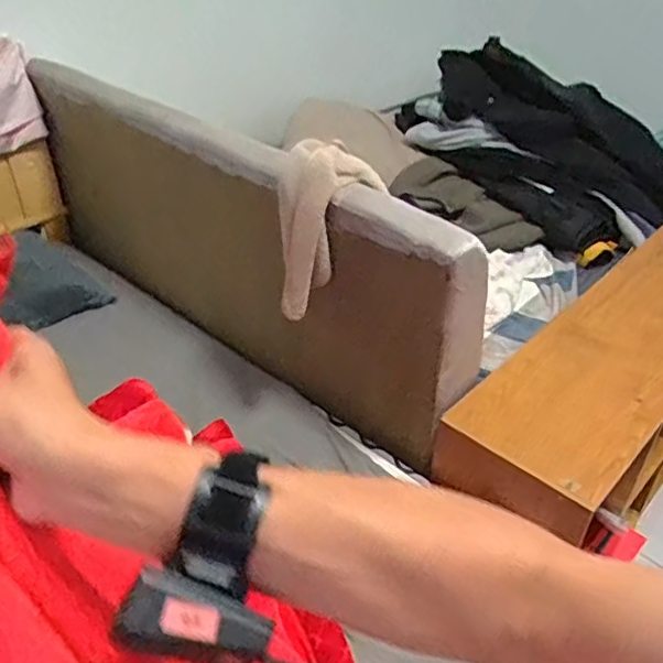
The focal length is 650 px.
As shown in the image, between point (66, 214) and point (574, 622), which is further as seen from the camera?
point (66, 214)

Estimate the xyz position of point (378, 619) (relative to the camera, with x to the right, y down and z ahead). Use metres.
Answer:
(0.023, 0.142, 0.322)

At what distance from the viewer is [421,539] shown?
0.312 metres

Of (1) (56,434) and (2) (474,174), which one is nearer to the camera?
(1) (56,434)

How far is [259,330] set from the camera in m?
1.531

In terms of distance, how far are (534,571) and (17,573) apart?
0.821 feet

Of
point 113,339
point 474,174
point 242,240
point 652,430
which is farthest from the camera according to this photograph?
point 474,174

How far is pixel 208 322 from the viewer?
5.545 feet

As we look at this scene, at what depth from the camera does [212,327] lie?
1.689 m

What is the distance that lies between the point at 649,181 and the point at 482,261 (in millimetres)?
1384

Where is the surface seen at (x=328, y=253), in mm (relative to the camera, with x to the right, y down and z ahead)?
(-5, -147, 1237)

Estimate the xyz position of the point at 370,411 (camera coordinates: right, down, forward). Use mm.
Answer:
(84, 172, 1412)

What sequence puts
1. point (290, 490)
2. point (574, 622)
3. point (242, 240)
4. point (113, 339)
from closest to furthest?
point (574, 622)
point (290, 490)
point (242, 240)
point (113, 339)

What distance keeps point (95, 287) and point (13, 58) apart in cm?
67.8

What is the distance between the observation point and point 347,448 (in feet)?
4.352

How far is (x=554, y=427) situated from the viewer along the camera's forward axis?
1.207 meters

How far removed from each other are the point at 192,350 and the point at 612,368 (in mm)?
976

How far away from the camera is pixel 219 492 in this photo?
0.315 metres

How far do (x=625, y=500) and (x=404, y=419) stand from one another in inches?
26.85

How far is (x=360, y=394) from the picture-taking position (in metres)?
1.402

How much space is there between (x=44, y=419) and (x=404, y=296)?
909mm

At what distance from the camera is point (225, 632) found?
0.298m
